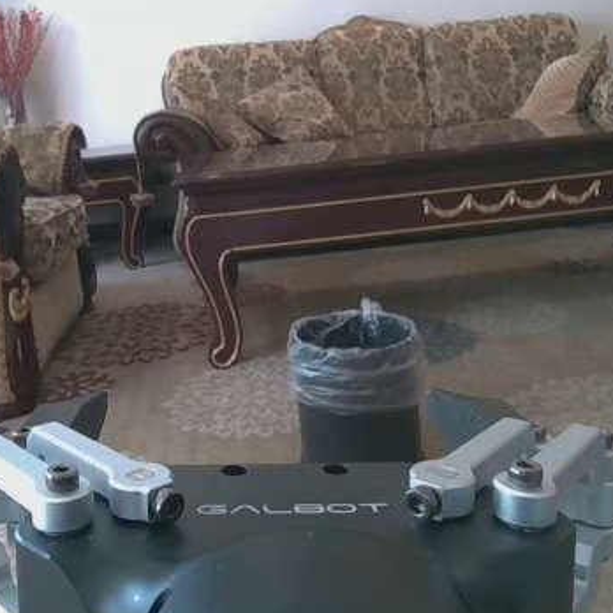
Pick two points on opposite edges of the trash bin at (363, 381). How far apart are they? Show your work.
Physical span: about 21.5 cm
Edge pixels: (291, 381), (420, 381)
Span in the image = 420 - 291 = 129 px
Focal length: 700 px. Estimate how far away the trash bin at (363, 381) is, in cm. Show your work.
Depth = focal length * physical span / span in the image = 700 * 21.5 / 129 = 116.7 cm
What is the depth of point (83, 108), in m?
3.73
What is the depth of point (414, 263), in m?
2.66
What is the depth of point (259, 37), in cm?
368.2
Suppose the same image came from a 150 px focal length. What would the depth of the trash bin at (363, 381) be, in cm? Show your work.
Depth = focal length * physical span / span in the image = 150 * 21.5 / 129 = 25.0 cm
